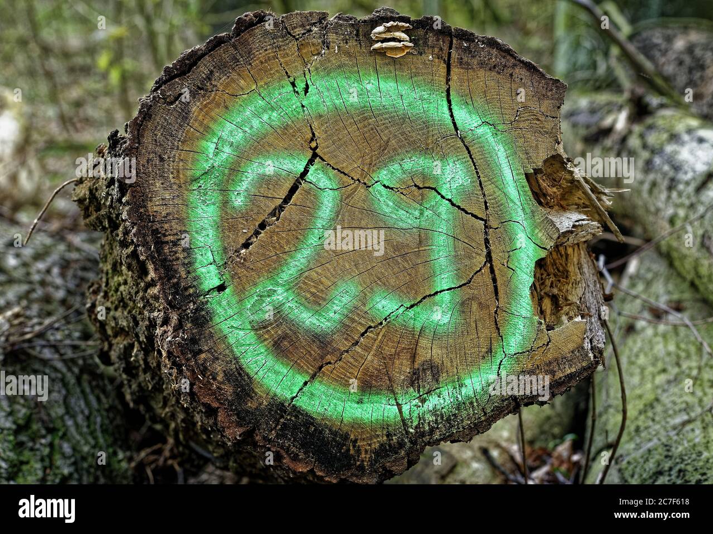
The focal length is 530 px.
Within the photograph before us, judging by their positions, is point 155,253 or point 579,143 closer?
point 155,253

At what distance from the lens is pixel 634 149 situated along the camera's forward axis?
362cm

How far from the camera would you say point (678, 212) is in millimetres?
3048

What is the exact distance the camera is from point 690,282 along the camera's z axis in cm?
296

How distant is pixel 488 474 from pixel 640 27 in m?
4.43

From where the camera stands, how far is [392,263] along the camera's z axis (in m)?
1.69

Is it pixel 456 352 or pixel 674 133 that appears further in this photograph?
pixel 674 133

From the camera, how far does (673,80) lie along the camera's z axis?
453 centimetres

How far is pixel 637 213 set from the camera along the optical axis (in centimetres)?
363

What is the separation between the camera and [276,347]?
162 cm

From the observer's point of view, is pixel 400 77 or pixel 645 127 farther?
pixel 645 127

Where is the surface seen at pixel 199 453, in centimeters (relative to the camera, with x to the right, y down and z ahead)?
(-71, 84, 239)

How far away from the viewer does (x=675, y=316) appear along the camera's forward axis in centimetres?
278

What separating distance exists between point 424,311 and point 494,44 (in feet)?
2.91

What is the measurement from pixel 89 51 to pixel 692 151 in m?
9.11

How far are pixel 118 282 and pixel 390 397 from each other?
1.08 meters

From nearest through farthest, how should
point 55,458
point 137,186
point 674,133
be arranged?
point 137,186 < point 55,458 < point 674,133

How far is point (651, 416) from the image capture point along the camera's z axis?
2436 millimetres

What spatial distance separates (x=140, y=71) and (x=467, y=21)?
4.74 meters

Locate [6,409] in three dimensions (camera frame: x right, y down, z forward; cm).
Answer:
(-151, 62, 229)

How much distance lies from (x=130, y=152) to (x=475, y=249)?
1.10 metres

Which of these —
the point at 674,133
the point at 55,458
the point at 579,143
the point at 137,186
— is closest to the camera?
the point at 137,186

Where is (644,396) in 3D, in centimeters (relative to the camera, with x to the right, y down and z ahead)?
(139, 63, 258)
